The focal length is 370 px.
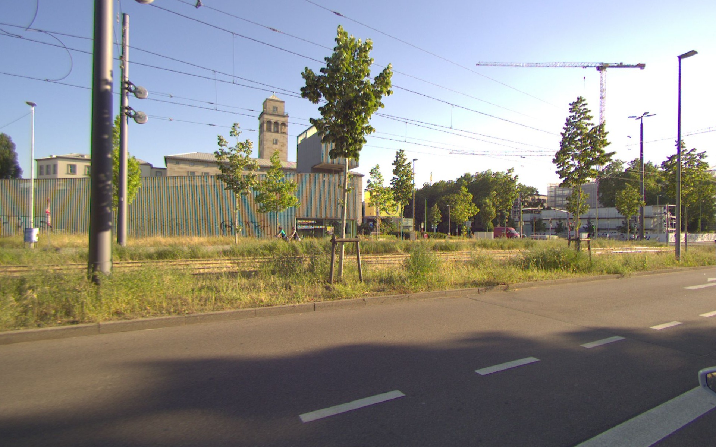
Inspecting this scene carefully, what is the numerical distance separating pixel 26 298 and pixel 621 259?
16.8m

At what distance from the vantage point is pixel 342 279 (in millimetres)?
8159

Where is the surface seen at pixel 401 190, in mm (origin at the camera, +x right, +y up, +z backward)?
(2480, 2132, -22657)

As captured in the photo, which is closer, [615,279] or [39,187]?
[615,279]

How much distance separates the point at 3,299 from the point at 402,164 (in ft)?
64.9

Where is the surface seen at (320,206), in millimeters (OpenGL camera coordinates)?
(-4531, 2177, -41187)

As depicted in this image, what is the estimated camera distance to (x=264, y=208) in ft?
109

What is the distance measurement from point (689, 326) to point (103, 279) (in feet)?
30.4

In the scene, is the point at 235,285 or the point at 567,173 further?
the point at 567,173

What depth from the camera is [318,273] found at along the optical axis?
323 inches

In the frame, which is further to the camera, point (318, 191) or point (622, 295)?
point (318, 191)

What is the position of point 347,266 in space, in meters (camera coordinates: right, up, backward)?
(-0.33, -0.95, -8.94)

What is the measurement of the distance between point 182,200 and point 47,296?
31.5 meters

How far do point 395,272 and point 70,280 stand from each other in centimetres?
638

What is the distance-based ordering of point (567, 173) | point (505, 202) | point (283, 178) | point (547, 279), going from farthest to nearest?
point (283, 178)
point (505, 202)
point (567, 173)
point (547, 279)

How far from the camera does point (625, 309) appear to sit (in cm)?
695

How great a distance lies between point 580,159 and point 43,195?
124 ft

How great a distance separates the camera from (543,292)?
827 cm

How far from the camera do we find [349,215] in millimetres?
42785

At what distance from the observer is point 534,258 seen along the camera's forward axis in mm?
12790

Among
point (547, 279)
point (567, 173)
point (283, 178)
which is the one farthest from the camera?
point (283, 178)

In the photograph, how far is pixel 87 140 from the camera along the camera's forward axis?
663 centimetres

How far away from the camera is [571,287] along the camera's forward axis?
907 cm
